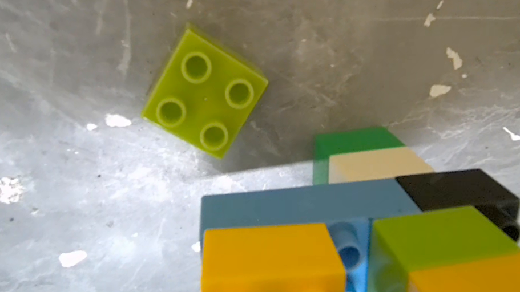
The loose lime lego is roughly 0.032 m across.
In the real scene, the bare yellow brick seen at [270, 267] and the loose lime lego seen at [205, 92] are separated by 0.060 m, point to point.
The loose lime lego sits 0.127 m from the camera.
